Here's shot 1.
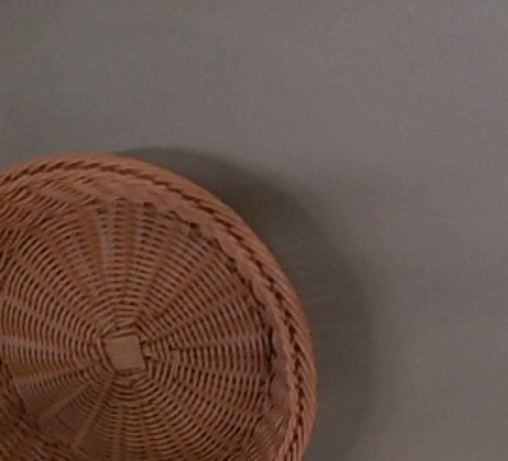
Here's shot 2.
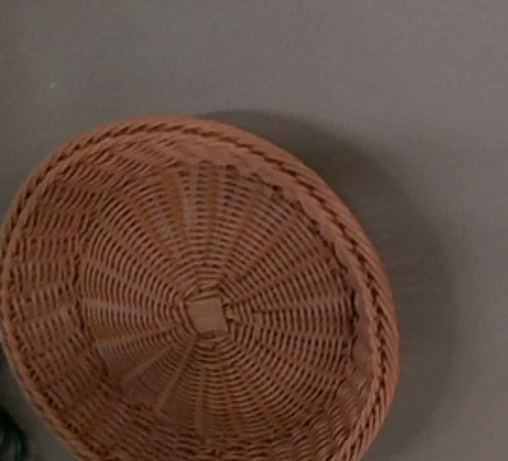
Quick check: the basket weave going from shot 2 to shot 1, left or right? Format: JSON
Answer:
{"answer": "left"}
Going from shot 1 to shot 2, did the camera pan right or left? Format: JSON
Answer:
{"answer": "left"}
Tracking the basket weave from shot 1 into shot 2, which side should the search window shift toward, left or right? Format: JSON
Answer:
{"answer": "right"}
